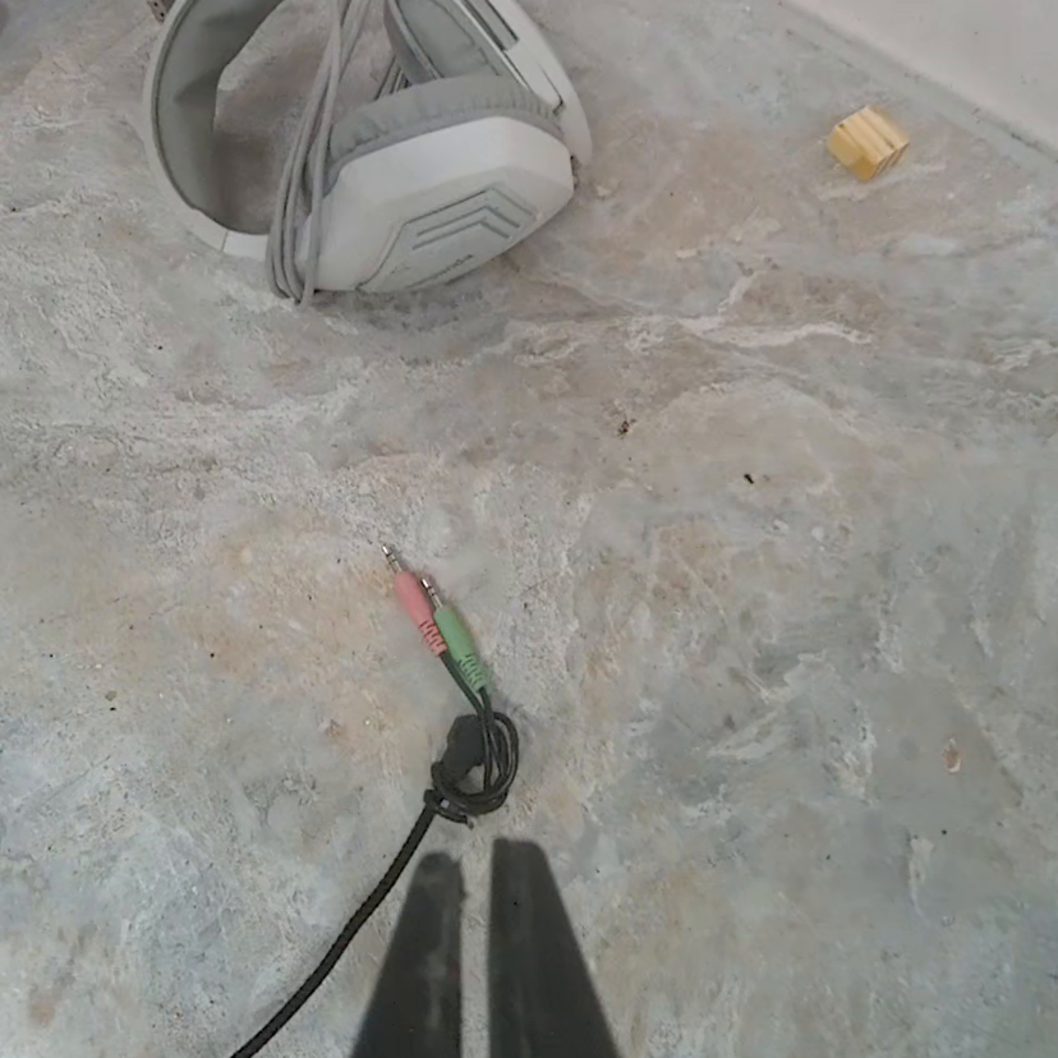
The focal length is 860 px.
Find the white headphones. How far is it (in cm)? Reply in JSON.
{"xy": [432, 175], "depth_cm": 33.1}
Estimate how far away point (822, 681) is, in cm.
34.9
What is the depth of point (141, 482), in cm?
37.1
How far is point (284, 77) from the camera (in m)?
0.476
